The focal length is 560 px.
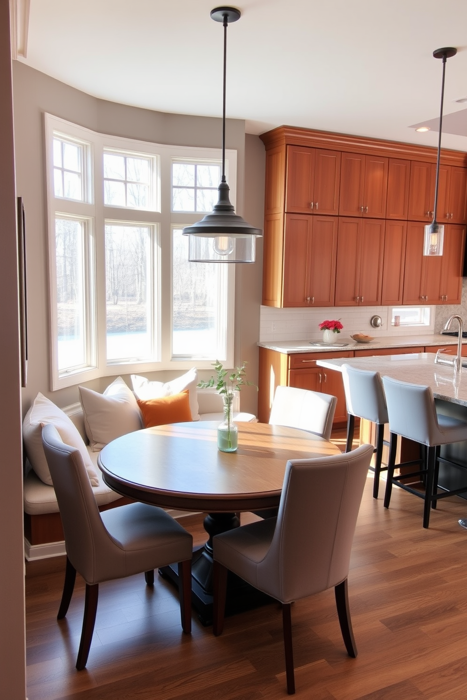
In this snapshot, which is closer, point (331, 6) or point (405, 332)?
point (331, 6)

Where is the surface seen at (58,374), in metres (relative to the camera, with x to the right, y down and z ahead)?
(-1.27, 0.18, 4.10)

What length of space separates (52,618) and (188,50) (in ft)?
10.6

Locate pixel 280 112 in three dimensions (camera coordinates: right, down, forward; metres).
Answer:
(0.40, -2.00, 4.75)

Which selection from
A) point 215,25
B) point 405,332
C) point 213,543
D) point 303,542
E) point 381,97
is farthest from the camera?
point 405,332

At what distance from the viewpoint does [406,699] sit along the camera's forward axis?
2.19 meters

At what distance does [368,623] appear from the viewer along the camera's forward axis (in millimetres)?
2662

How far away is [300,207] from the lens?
5.43 metres

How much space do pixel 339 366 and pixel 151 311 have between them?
1.72m

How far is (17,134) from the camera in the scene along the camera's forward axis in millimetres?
3566

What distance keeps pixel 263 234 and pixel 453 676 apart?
4.23m

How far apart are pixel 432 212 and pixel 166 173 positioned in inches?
123

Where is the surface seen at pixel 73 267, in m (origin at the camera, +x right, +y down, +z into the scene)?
(-1.24, -0.64, 4.39)

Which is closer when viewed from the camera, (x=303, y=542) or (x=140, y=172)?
(x=303, y=542)

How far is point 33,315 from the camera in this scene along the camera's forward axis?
151 inches

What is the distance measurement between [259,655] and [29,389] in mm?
2242

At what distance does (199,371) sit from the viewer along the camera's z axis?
5.18 meters

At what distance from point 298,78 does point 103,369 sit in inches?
105

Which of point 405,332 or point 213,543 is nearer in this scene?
point 213,543

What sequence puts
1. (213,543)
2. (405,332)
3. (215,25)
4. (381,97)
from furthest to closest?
(405,332)
(381,97)
(215,25)
(213,543)

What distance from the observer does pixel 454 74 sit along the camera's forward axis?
12.5 ft

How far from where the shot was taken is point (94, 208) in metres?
4.46

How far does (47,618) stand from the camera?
8.70 ft
